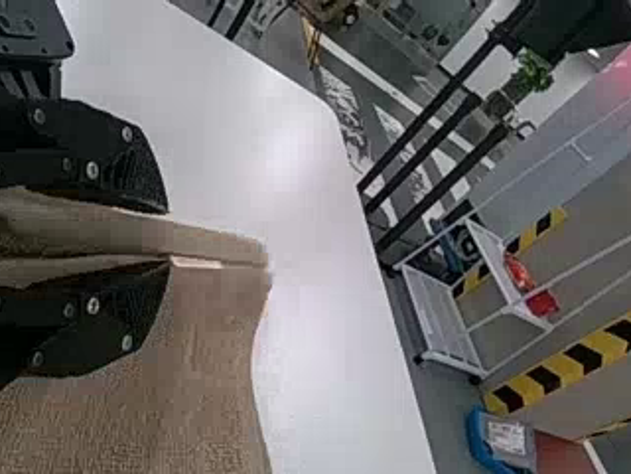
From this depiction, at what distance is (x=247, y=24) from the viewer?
3.64 metres

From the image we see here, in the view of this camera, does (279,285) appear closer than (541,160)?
Yes

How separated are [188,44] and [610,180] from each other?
201.9cm

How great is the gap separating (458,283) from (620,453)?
5.087ft

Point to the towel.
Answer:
(194, 376)

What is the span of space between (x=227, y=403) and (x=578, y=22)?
200.9cm

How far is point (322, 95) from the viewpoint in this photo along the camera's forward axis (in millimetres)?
3630

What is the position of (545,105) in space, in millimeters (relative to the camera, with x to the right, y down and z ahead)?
(5293, -3025, 9806)

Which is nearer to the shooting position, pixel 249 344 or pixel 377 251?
pixel 249 344

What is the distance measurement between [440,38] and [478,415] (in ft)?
32.76

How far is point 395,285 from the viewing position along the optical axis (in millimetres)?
2219

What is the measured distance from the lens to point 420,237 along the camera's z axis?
275.7 cm

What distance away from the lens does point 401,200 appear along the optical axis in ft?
10.09

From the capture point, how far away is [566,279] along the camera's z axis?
1889 mm

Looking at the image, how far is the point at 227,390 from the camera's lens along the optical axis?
0.27 m

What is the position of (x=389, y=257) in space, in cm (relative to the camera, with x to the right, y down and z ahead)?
(40.1, 11.2, 233.0)

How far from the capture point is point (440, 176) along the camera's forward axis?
13.982 feet

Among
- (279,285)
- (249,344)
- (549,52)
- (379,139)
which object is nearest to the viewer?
(249,344)
